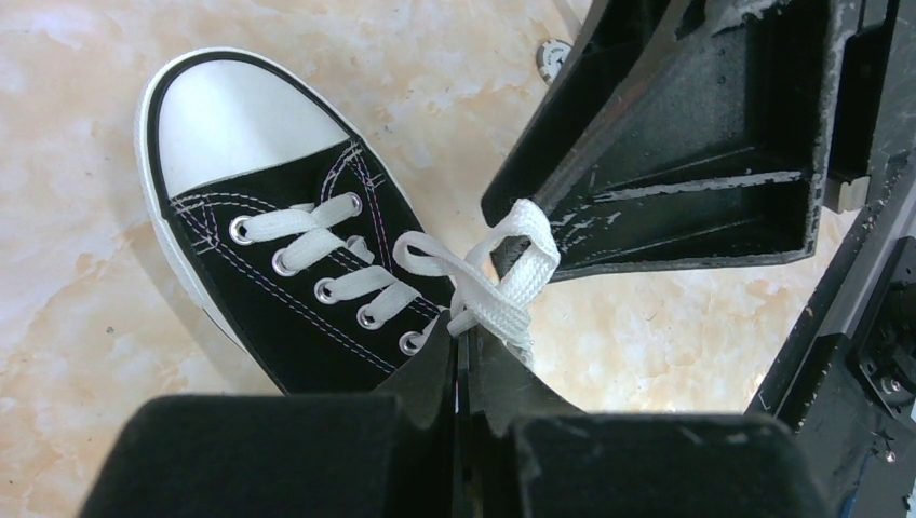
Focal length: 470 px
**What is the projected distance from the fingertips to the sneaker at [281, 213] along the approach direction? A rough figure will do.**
3 cm

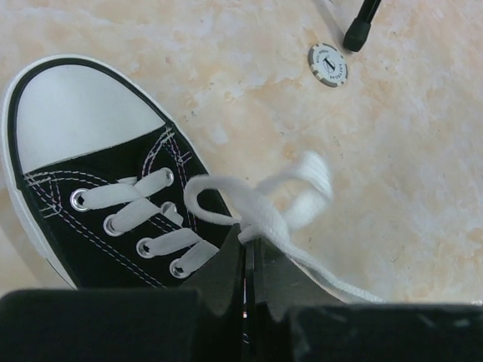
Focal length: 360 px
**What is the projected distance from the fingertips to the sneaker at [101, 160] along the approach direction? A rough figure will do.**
3 cm

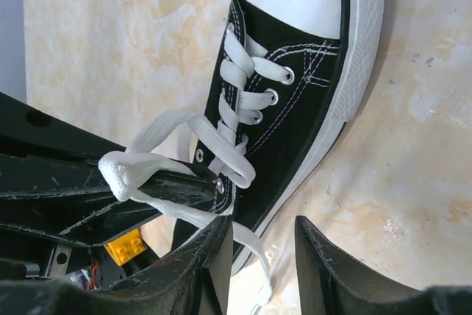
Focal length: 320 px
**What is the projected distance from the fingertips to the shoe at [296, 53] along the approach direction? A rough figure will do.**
7 cm

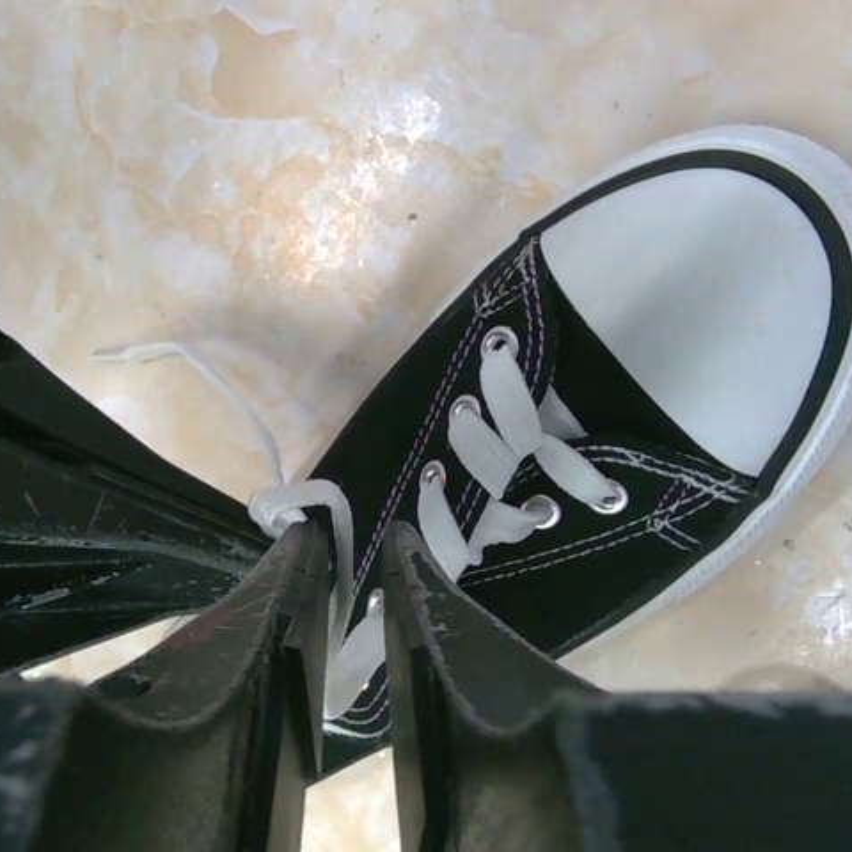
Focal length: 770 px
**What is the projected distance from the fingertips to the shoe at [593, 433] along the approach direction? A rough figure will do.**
3 cm

